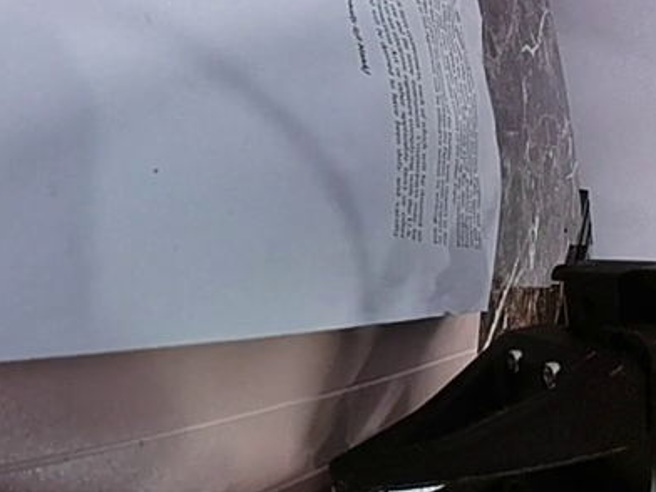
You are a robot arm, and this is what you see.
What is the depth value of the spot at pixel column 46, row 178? Around 8.0 cm.
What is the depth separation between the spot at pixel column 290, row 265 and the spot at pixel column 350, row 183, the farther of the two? Around 2.3 cm.
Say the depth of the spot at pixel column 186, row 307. Around 10.5 cm.
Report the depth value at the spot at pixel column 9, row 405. Around 7.3 cm.
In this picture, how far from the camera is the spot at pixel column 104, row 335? Around 8.9 cm.
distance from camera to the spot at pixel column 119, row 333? Around 9.1 cm.
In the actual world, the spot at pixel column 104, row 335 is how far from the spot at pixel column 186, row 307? Around 1.9 cm.
